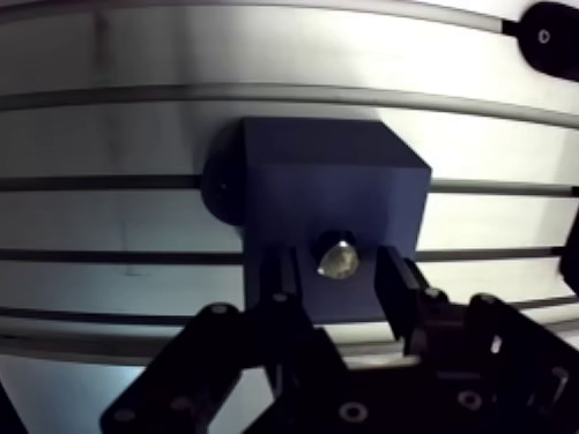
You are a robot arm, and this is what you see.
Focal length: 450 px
Camera distance of the dark blue block at (333, 191)? 17.0 cm
Camera distance of the slotted table at (96, 139)? 22.0 cm
Camera distance of the bolt at (336, 256)? 17.4 cm
Camera distance of point (481, 194)? 26.3 cm
Camera distance of point (76, 315)? 27.9 cm
Camera distance of point (38, 126)? 21.2 cm
Depth of point (313, 118) from the viewer? 22.5 cm
camera-to-point (39, 255) minus camera-to-point (368, 58)? 3.7 cm
